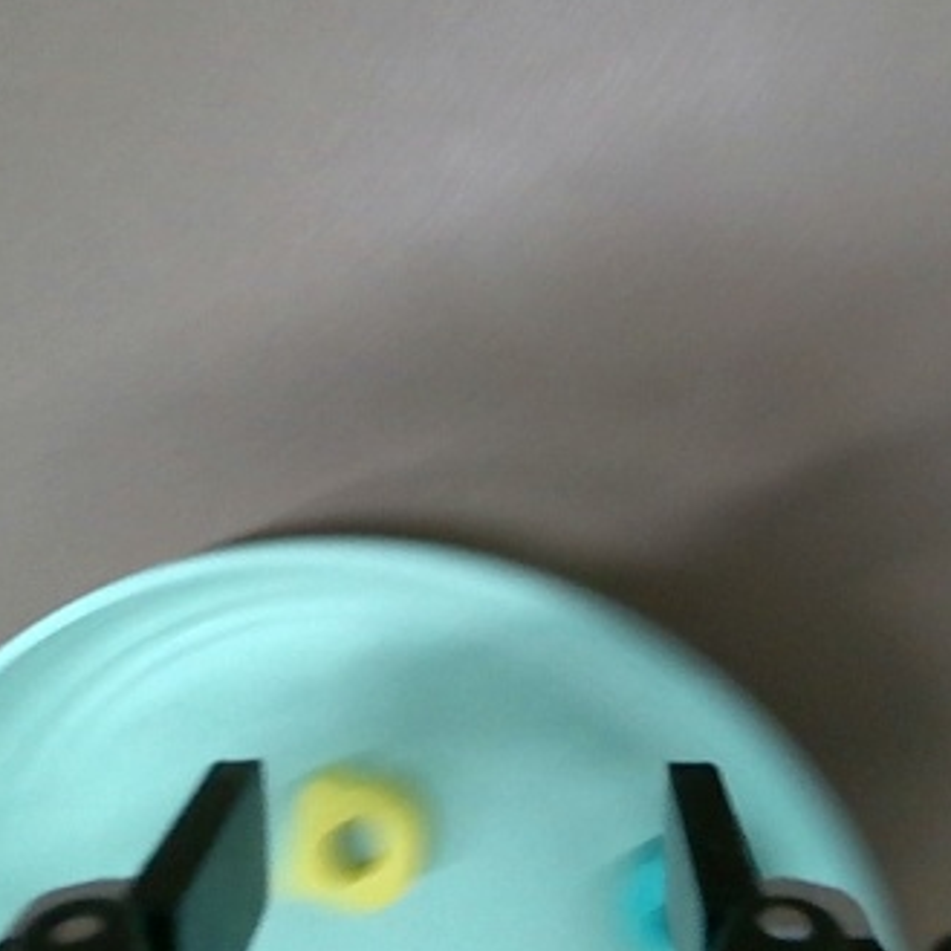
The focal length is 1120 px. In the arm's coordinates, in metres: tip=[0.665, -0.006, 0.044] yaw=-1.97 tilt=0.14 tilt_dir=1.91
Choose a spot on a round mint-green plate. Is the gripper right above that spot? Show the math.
Round mint-green plate: at (455, 674)
Spot straight below the gripper: (502, 679)
Gap right in the picture ≈ -0.009 m
Gap up in the picture ≈ 0.001 m
Picture right, in the arm's axes = (cos(yaw), sin(yaw)) = (cos(-1.97), sin(-1.97)) = (-0.389, -0.921)
Picture up, in the arm's axes = (-sin(yaw), cos(yaw)) = (0.921, -0.389)
Move = gap right · picture right + gap up · picture up = -0.009 · (-0.389, -0.921) + 0.001 · (0.921, -0.389) = (0.004, 0.008) m
Target = tip + move = (0.665, -0.006) + (0.004, 0.008) = (0.669, 0.002) m
Distance to move = √(0.004² + 0.008²) = 0.009 m
Lined up (within 0.02 m)? 0.009 < 0.02, so yes
